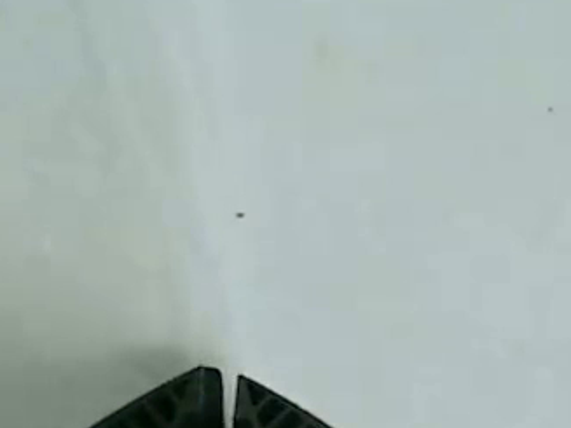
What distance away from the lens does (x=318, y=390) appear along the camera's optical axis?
12.9 cm

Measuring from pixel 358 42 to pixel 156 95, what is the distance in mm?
34

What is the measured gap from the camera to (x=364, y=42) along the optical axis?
0.431 ft

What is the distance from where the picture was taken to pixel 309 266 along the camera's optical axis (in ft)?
0.426

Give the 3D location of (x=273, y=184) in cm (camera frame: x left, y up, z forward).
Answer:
(0.2, 0.5, 12.9)

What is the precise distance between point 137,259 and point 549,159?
72mm

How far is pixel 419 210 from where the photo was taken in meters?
0.133

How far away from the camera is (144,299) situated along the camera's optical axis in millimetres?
125

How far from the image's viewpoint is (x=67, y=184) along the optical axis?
0.123 meters

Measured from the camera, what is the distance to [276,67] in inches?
5.07

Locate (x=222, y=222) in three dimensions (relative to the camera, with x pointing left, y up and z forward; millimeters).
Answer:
(10, -1, 127)

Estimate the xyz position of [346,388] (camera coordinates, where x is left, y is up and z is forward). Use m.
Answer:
(-0.010, -0.029, 0.130)

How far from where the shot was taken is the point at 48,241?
0.400 feet

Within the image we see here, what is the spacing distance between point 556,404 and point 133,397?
73 mm

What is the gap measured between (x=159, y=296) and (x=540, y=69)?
74 millimetres

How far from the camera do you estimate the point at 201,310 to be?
126 millimetres
